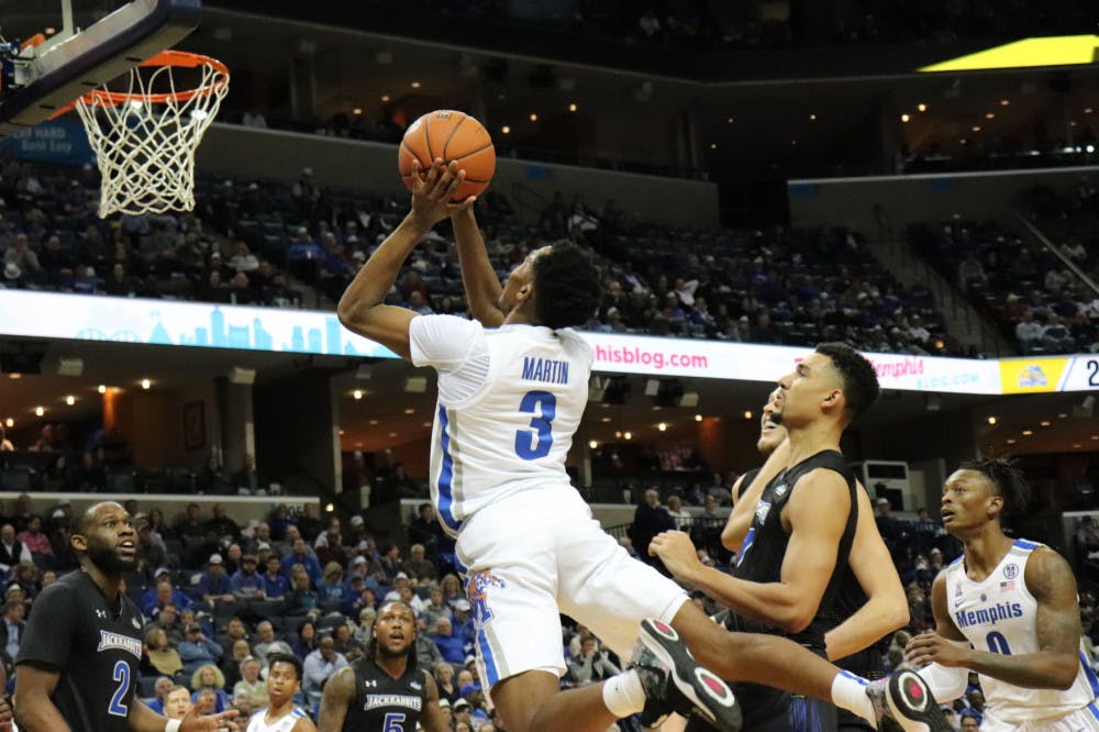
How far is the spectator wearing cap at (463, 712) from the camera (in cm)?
1322.7
